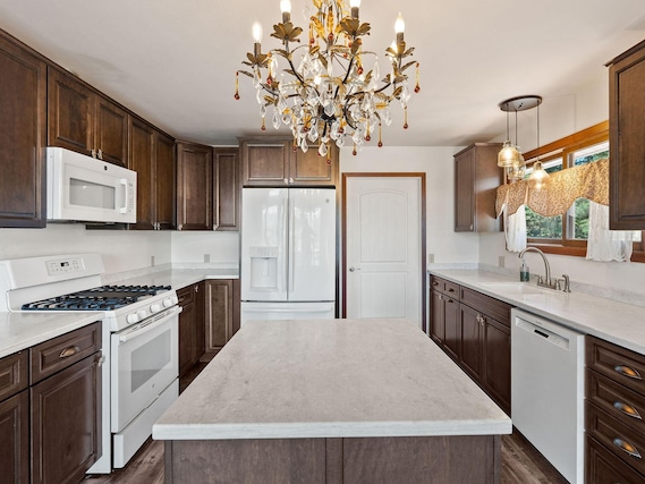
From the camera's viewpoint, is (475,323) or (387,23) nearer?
(387,23)

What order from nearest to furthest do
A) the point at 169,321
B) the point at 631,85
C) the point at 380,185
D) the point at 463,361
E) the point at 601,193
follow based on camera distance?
the point at 631,85
the point at 601,193
the point at 169,321
the point at 463,361
the point at 380,185

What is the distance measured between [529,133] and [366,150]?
170cm

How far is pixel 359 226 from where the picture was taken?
4.20m

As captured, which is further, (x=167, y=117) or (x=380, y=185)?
(x=380, y=185)

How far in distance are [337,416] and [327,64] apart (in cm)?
113

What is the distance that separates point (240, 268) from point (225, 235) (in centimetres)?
87

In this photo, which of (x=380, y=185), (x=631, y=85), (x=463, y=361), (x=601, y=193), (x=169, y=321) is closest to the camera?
(x=631, y=85)

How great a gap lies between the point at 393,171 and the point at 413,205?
46 centimetres

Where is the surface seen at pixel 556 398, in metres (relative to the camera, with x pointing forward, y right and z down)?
(1.85, 1.24, 0.83)

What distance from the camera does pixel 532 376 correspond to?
2076mm

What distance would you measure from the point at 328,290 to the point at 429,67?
2.11 meters

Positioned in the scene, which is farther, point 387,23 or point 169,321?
point 169,321

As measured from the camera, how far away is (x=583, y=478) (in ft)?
5.53

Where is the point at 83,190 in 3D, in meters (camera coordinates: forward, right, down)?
(2.22, -1.46, -0.31)

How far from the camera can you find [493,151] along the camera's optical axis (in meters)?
3.51

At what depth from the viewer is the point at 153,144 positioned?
3.26 meters

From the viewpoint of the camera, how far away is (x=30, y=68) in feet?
6.13

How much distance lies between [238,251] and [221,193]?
0.72 m

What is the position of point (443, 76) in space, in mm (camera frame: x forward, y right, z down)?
(2347, 809, -1102)

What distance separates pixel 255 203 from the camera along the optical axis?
11.4 feet

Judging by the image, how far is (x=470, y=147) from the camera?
11.9 feet

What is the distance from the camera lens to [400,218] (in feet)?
13.8
